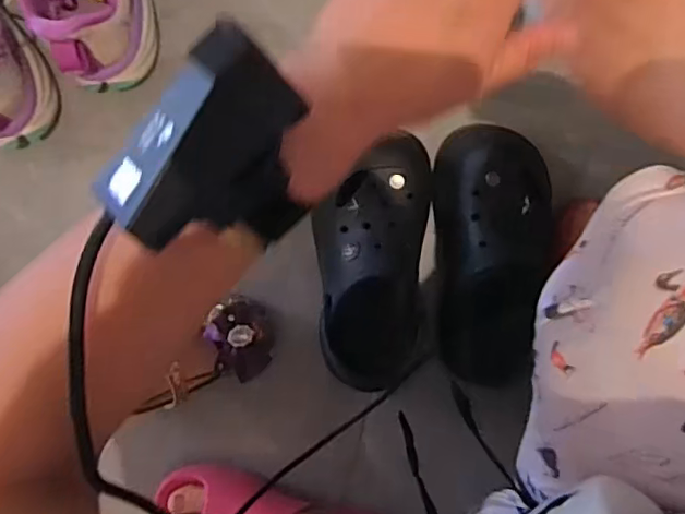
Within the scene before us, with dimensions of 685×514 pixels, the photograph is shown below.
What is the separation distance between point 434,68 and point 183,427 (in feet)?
1.661

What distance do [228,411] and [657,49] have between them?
0.526m

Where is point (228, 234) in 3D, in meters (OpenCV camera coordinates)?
(-0.044, -0.010, 0.248)

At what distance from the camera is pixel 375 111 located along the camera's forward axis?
0.253 metres

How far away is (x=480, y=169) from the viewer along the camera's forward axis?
55.5cm

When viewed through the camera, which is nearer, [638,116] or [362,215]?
[638,116]

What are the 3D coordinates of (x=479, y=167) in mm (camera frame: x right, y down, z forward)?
(127, -83, 556)

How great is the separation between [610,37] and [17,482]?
0.313 m

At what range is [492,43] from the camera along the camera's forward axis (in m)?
0.252

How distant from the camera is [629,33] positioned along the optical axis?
0.274 meters

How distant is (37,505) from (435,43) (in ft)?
0.789

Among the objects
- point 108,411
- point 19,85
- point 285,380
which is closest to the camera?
point 108,411

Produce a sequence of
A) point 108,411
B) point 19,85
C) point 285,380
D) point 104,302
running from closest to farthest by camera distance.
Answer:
point 104,302 < point 108,411 < point 19,85 < point 285,380

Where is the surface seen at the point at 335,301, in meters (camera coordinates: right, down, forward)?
(-0.004, 0.040, 0.566)

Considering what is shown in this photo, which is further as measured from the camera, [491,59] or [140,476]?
[140,476]

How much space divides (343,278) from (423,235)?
4.36 inches

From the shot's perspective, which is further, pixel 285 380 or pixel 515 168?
pixel 285 380

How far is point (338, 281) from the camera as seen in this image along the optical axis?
22.25 inches

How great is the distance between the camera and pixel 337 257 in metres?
0.577

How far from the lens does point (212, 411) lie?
650mm

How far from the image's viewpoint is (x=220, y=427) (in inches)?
25.78

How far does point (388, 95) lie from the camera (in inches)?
9.88

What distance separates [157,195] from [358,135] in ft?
0.293
